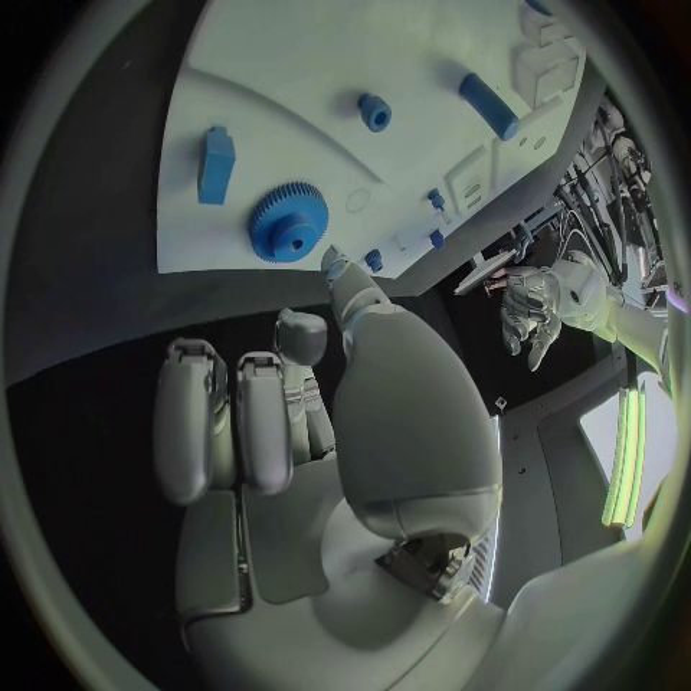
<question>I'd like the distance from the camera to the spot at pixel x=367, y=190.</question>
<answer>142 millimeters</answer>
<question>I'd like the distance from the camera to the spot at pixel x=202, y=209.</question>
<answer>87 millimeters</answer>
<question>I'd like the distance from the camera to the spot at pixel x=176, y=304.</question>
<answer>138 millimeters</answer>
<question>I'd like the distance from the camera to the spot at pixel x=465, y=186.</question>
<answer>169 millimeters</answer>
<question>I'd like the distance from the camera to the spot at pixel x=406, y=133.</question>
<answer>91 millimeters</answer>
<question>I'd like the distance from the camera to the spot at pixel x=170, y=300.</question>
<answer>130 millimeters</answer>
